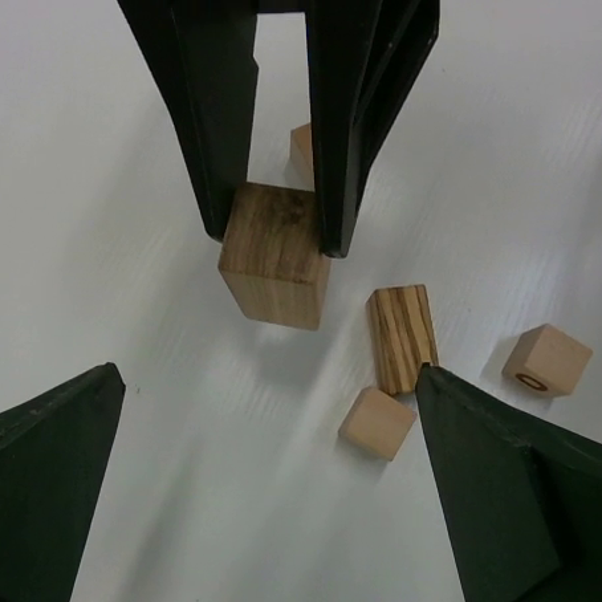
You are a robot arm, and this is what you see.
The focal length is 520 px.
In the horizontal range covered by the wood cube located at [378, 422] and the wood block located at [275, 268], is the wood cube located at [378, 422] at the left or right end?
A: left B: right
B
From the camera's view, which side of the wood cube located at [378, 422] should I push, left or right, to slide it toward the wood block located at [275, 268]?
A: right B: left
A
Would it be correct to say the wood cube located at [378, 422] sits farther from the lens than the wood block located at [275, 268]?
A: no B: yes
B
